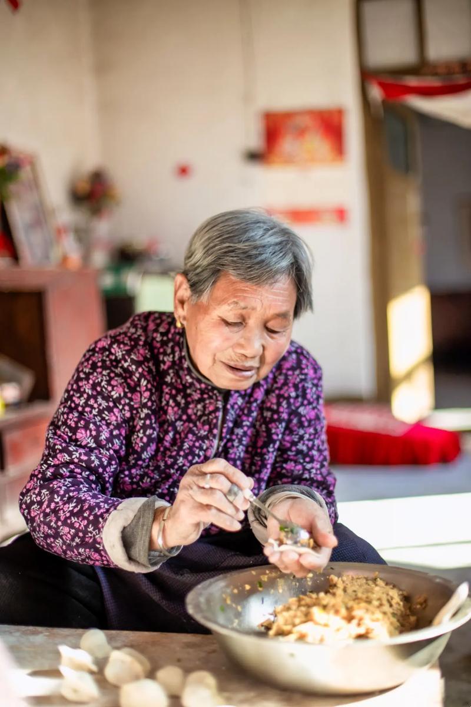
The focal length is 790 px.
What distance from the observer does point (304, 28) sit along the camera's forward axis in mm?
5805

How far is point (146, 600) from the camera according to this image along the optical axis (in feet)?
5.50

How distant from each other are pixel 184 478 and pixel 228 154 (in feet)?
16.5

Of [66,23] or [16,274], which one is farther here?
[66,23]

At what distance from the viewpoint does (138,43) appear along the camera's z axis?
238 inches

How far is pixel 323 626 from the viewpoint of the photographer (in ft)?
3.76

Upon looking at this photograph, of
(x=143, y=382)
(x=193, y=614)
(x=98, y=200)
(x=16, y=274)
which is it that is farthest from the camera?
(x=98, y=200)

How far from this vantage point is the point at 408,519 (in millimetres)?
3662

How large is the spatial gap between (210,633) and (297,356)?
2.17ft

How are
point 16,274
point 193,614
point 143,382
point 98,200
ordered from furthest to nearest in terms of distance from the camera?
point 98,200
point 16,274
point 143,382
point 193,614

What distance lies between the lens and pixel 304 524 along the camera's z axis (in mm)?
1411

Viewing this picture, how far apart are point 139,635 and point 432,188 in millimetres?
7092

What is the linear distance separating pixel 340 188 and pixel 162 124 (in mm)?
1448

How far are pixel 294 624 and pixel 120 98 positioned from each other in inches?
219

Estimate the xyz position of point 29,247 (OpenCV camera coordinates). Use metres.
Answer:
(-1.22, -0.63, 4.72)

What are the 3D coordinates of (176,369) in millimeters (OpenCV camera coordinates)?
(-129, 34, 1728)

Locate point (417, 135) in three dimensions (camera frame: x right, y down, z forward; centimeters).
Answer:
(133, -160, 584)

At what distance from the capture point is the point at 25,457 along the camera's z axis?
162 inches

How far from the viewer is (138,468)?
168cm

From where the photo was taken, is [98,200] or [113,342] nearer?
[113,342]

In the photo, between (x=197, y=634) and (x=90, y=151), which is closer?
(x=197, y=634)

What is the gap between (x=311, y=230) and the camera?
588 centimetres

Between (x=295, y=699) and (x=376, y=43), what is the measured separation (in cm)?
546
